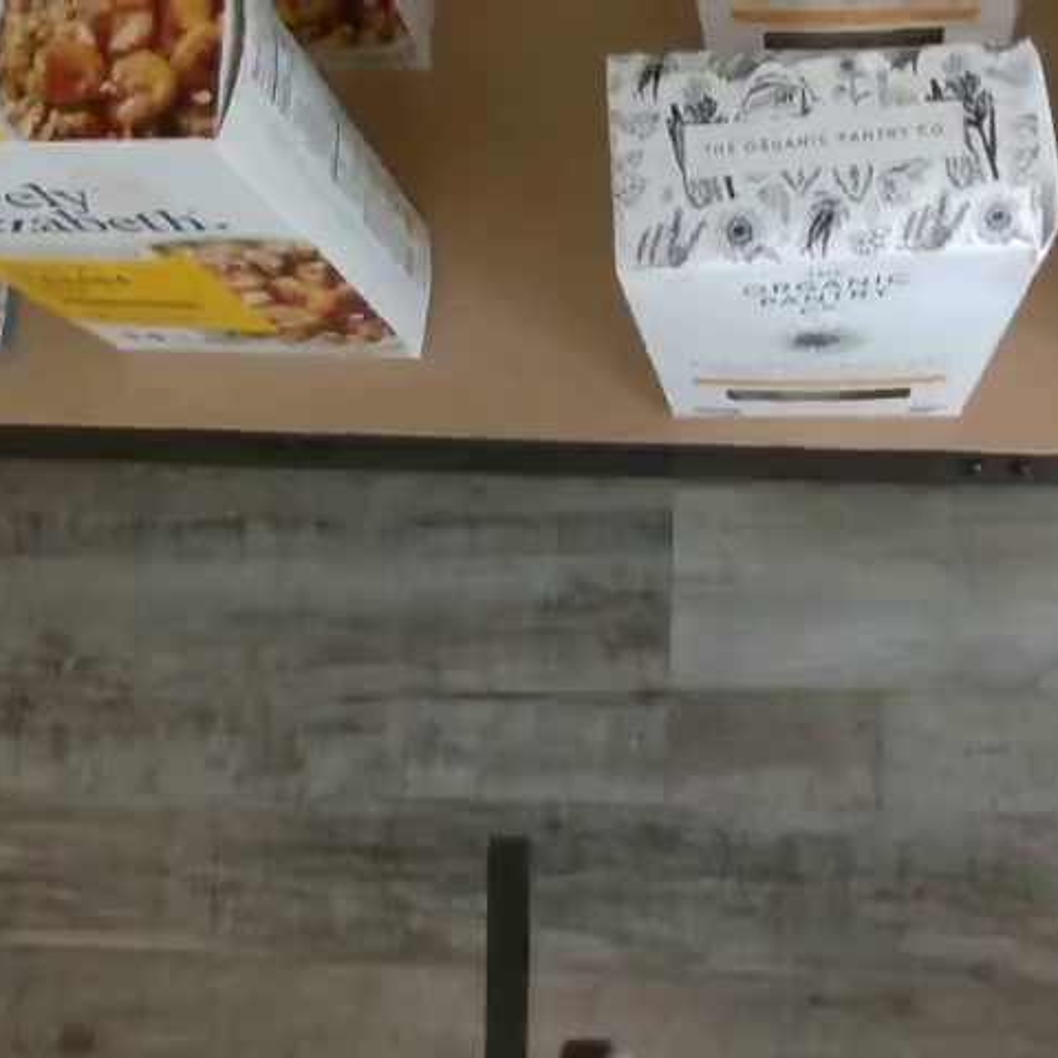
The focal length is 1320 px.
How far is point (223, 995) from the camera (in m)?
0.606
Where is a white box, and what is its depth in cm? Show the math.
Pixel: (838, 219)
Edges: (616, 241), (1057, 227)
Apparent size = √((1057 - 616)² + (241 - 227)²) = 441 px
Physical size ≈ 12.2 cm
Distance from the camera = focal length · physical size / apparent size = 1320 · 12.2 / 441 = 36.5 cm
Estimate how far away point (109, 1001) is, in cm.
60.9
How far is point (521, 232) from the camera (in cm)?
56.7
